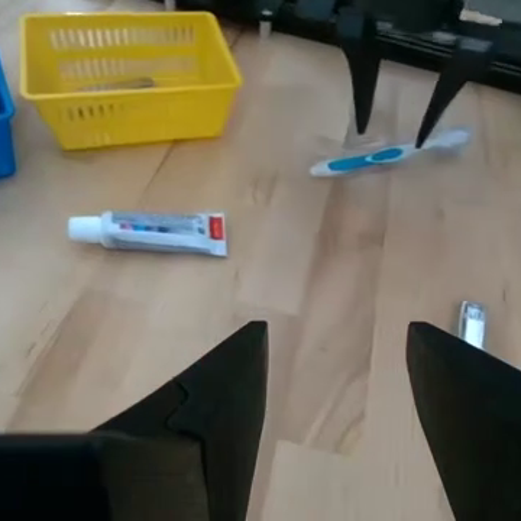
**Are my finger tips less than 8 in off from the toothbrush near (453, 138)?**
No

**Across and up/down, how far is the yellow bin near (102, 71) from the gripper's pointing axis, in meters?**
Left by 0.184 m, up by 0.075 m

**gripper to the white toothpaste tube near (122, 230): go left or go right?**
Left

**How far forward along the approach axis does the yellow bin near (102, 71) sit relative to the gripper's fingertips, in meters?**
0.346 m

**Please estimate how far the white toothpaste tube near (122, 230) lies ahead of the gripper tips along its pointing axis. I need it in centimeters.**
19.2 cm

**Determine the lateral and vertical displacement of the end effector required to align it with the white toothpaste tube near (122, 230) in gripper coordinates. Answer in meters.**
Left by 0.123 m, down by 0.026 m

